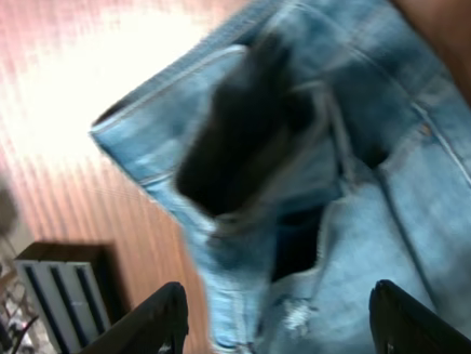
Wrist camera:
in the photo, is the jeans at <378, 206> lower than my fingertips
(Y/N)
N
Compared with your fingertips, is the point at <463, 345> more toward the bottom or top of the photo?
bottom
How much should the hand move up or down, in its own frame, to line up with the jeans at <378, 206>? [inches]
down: 1.6
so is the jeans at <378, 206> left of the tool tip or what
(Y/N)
N
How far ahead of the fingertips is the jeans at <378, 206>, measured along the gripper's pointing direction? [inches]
4.6
